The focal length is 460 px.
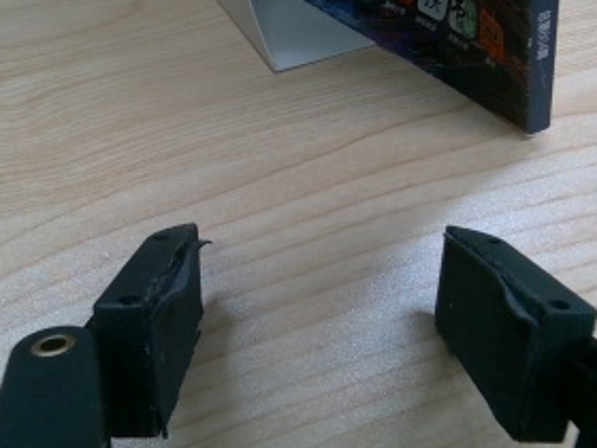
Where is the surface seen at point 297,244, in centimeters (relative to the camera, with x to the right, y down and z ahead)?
(0.0, 0.5, 11.9)

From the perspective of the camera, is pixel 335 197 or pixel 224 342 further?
pixel 335 197

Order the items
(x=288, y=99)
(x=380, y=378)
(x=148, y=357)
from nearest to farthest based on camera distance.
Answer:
(x=148, y=357) < (x=380, y=378) < (x=288, y=99)

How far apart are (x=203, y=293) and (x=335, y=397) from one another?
0.127 feet

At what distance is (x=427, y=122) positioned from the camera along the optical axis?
5.77 inches

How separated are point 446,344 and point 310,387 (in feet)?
0.107

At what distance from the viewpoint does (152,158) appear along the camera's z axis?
134 mm

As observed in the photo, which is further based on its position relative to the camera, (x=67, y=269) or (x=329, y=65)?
(x=329, y=65)

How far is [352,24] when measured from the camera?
0.568 feet

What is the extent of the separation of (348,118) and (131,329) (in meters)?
0.103

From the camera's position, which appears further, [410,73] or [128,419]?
[410,73]

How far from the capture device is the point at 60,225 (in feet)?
0.390

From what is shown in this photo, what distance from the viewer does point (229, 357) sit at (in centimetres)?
10.1

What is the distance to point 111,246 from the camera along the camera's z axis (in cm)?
11.6

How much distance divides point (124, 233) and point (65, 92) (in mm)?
63

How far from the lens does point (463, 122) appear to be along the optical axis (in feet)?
0.483

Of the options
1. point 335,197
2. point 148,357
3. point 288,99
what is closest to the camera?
point 148,357

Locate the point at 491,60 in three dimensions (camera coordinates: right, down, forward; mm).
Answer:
(56, -48, 139)

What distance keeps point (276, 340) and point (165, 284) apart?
0.038 m

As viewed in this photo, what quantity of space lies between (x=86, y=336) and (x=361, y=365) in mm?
59

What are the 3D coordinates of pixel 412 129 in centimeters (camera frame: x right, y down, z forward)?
(3.5, -2.9, 14.5)

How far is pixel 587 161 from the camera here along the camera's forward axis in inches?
5.50

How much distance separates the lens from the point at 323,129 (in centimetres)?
14.3
